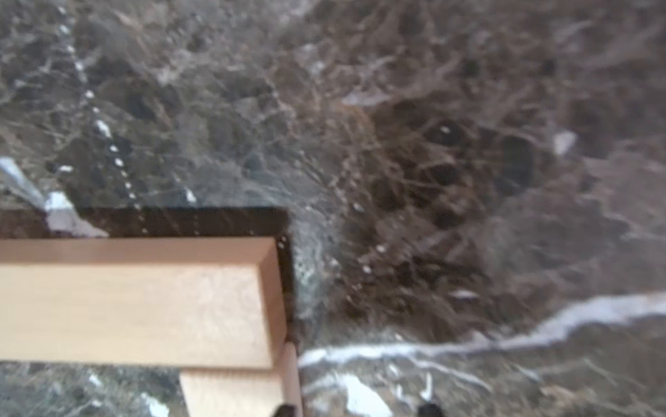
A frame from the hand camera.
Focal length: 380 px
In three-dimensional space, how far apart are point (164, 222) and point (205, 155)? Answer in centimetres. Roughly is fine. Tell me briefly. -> Best guess: 2cm.
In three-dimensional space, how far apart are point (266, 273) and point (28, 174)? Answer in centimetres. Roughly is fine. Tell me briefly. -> Best guess: 7cm.
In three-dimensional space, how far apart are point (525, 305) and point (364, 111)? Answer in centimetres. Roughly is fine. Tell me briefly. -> Best guess: 6cm.
